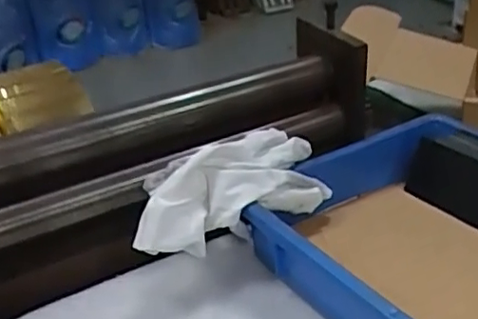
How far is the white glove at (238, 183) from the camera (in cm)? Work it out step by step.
Opposite edges: (136, 230), (310, 156)
Physical span ≈ 15.3 cm
Apparent span = √((310 - 136)² + (230 - 156)²) = 189 px
Focal length ≈ 600 px
Distance = focal length × physical span / apparent span = 600 × 15.3 / 189 = 48.6 cm
